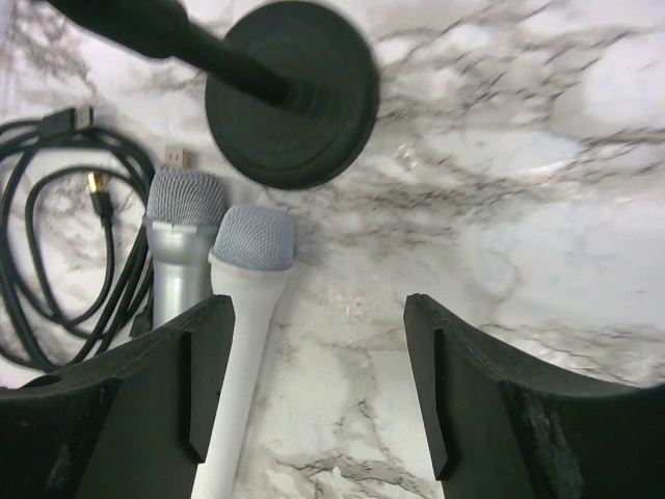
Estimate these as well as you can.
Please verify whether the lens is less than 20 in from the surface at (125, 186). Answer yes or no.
yes

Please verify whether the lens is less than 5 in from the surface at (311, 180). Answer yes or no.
no

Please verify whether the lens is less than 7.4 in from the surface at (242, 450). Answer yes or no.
no

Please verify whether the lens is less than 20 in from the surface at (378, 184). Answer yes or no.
yes

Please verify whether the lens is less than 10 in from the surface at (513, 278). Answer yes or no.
yes

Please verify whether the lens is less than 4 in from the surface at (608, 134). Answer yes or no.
no

